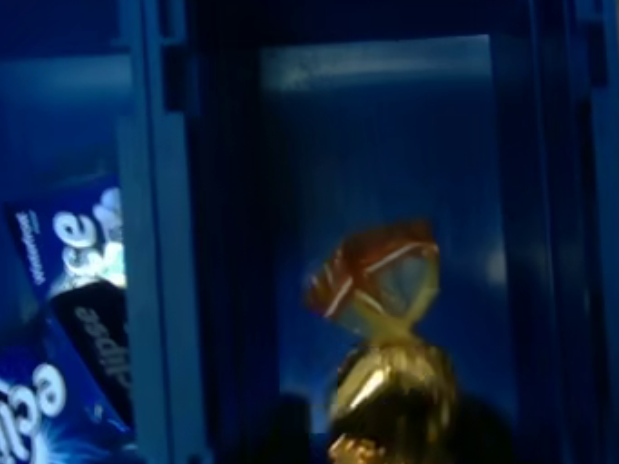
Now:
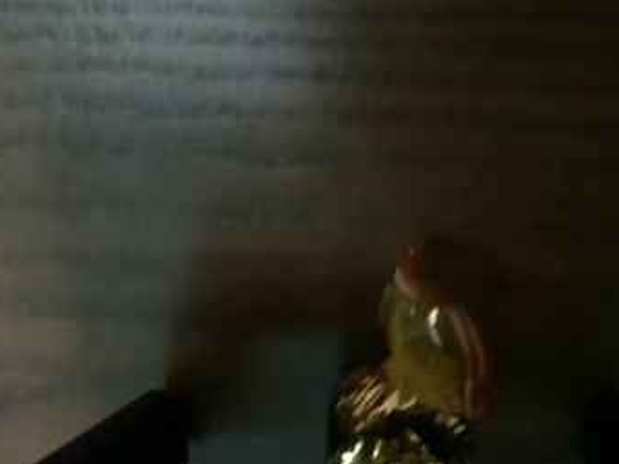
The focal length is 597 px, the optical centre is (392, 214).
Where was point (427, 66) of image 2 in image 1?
out of view
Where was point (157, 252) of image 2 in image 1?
out of view
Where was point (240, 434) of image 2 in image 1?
on the gripper
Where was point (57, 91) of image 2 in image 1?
out of view
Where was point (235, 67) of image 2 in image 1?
out of view
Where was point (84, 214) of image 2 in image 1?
out of view
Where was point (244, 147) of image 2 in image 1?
out of view
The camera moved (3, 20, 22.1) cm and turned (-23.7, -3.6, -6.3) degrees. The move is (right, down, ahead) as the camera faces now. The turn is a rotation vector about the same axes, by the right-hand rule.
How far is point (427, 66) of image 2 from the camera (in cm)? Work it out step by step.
In image 1: out of view, so can't triangulate
Depth by eye: about 7.6 cm
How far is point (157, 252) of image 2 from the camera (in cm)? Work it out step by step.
In image 1: out of view, so can't triangulate
Depth by eye: about 8.5 cm
